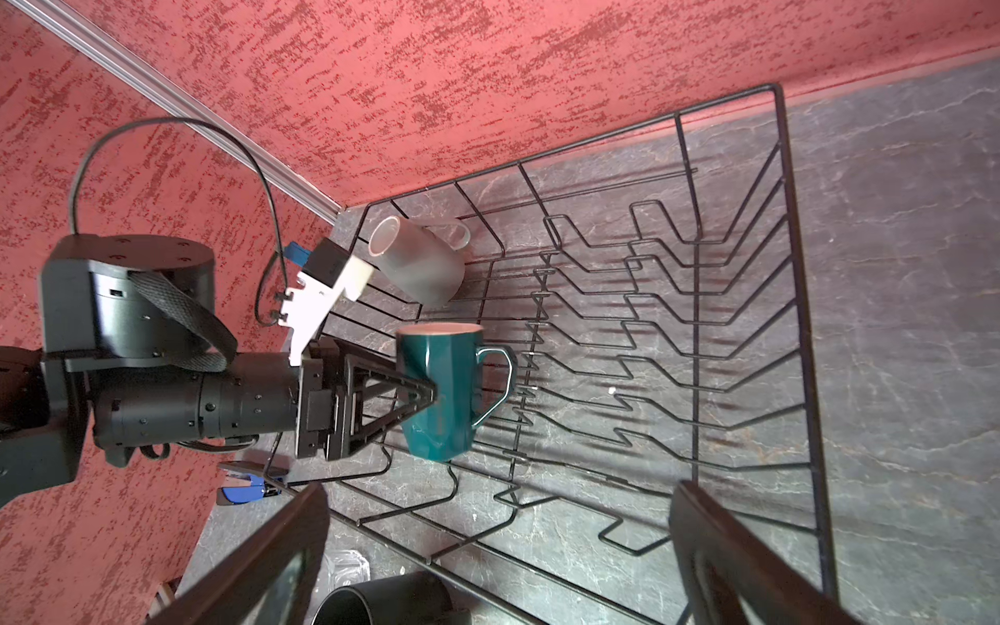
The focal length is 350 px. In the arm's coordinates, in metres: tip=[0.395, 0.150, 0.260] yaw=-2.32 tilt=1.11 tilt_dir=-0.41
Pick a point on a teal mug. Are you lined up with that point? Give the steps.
Teal mug: at (443, 401)
Where the gripper would land if lowered straight down: (665, 519)
Error right in the image ≈ -0.141 m
Error up in the image ≈ 0.084 m
Image right, in the arm's axes = (cos(yaw), sin(yaw)) = (cos(-2.32), sin(-2.32)) = (-0.681, -0.732)
Image up, in the arm's axes = (-sin(yaw), cos(yaw)) = (0.732, -0.681)
Move = error right × image right + error up × image up = -0.141 × (-0.681, -0.732) + 0.084 × (0.732, -0.681) = (0.158, 0.046) m
New position = tip + move = (0.395, 0.150) + (0.158, 0.046) = (0.553, 0.196) m
Distance to move = √(0.158² + 0.046²) = 0.165 m
Lined up (within 0.02 m)? 0.165 ≥ 0.02, so no
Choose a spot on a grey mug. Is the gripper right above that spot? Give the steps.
Grey mug: at (417, 259)
Where the gripper would land if lowered straight down: (665, 519)
Error right in the image ≈ -0.191 m
Error up in the image ≈ 0.248 m
Image right, in the arm's axes = (cos(yaw), sin(yaw)) = (cos(-2.32), sin(-2.32)) = (-0.681, -0.732)
Image up, in the arm's axes = (-sin(yaw), cos(yaw)) = (0.732, -0.681)
Move = error right × image right + error up × image up = -0.191 × (-0.681, -0.732) + 0.248 × (0.732, -0.681) = (0.312, -0.029) m
New position = tip + move = (0.395, 0.150) + (0.312, -0.029) = (0.707, 0.121) m
Distance to move = √(0.312² + (-0.029)²) = 0.313 m
Lined up (within 0.02 m)? 0.313 ≥ 0.02, so no
